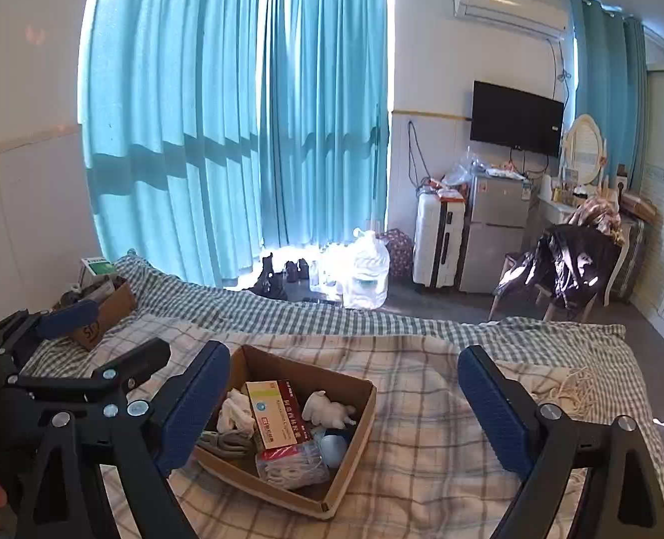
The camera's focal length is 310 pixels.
For point 532,322 and point 363,203, whose distance to the camera is larger? Return JSON.
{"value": "point 363,203"}
Figure out whether point 271,150 or point 253,388 is nearer the camera. Return JSON.
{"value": "point 253,388"}
What distance is point 392,270 from the camera at, in cm? No need to be exact. Return JSON.
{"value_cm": 210}
In this picture, how far from the camera is point 367,506, in cm? No need to be exact. Return JSON.
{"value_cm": 32}
What's the as-the-crow-flies distance from point 392,270 to point 367,506, in cm? No need to be exact. Return JSON.
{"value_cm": 185}
How much distance separates the camera from point 473,418, in cm? No need to be exact. Return JSON.
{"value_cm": 37}
